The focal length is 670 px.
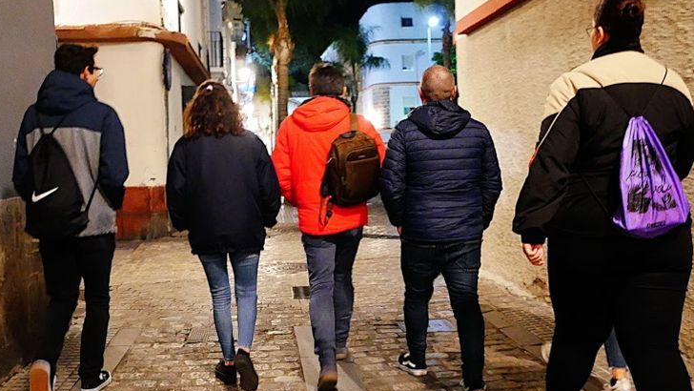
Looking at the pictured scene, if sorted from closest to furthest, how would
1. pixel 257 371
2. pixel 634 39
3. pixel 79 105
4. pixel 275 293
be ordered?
pixel 634 39 → pixel 79 105 → pixel 257 371 → pixel 275 293

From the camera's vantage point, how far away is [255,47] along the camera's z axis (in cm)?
4011

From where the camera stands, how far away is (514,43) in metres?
6.76

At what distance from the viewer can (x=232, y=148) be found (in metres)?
4.08

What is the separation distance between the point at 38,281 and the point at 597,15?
4.20 m

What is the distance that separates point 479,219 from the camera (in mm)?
3923

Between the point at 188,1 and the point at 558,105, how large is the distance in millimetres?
16292

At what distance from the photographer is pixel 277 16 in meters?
22.1

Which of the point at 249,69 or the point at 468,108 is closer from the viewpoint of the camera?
the point at 468,108

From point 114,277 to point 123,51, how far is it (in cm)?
586

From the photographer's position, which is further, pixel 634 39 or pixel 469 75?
pixel 469 75

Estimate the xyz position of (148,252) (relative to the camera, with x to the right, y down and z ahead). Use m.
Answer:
(-3.18, 0.91, 10.79)

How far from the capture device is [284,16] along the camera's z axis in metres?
22.0

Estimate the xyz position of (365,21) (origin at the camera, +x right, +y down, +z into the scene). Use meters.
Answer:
(1.67, -15.50, 60.66)

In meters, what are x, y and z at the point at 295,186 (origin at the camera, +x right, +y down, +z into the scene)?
(-0.32, -0.05, 4.18)

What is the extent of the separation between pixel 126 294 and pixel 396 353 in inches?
146

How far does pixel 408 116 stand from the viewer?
12.7 ft

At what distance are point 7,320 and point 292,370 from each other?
1893 millimetres

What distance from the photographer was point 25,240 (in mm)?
4839

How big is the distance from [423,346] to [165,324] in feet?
8.80

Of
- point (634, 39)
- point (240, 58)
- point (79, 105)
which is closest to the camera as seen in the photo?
point (634, 39)

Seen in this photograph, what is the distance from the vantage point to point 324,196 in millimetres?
4060

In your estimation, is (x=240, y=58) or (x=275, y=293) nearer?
(x=275, y=293)
